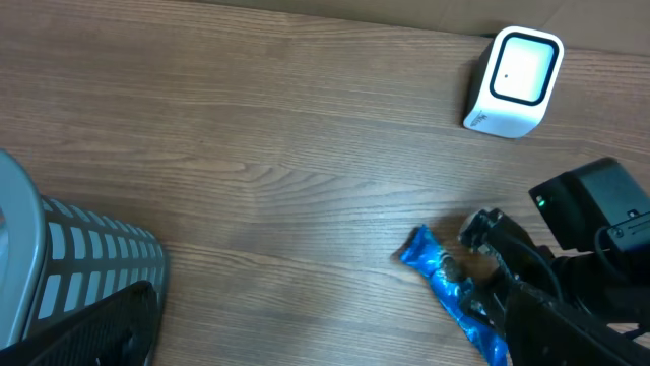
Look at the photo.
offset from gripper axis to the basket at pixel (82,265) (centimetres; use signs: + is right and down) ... [-18.7, 9.5]
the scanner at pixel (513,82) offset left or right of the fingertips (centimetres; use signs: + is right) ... 24.1
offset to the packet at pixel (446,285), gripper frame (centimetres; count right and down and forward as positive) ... [15.3, 22.9, 25.0]
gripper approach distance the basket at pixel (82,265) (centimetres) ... 12.6
